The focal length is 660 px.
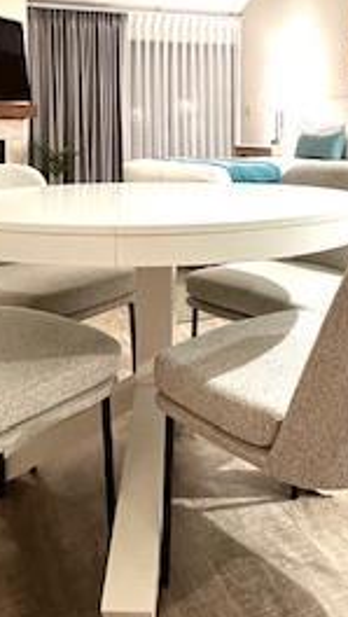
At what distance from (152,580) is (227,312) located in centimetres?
66

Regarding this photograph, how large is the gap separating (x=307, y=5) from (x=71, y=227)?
571 cm

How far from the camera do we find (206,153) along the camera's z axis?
24.2 feet

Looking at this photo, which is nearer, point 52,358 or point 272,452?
point 272,452

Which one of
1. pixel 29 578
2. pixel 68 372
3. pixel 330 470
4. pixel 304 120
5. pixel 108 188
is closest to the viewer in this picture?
pixel 330 470

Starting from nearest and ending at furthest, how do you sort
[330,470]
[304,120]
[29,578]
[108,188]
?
[330,470]
[29,578]
[108,188]
[304,120]

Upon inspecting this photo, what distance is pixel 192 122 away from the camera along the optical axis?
7268 mm

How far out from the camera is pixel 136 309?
1683mm

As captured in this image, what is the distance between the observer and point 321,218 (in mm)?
1189

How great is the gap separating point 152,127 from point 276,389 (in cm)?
638

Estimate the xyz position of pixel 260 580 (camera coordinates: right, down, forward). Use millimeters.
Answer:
(179, 516, 1500)

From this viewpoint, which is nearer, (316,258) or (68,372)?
(68,372)

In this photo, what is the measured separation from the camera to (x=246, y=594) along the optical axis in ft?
4.80

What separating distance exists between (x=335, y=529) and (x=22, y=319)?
0.85m

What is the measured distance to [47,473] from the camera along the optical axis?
1955mm

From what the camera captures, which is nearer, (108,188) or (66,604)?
(66,604)

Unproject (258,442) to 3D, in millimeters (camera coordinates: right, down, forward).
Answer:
(131, 190, 1088)

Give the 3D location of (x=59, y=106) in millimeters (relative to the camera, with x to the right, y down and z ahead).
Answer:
(-1199, -2111, 6722)

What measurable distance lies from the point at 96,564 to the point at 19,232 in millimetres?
794

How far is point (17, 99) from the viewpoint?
5781 millimetres

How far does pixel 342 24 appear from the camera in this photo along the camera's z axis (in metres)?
5.51

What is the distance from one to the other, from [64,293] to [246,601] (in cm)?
86

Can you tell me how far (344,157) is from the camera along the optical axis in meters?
5.09
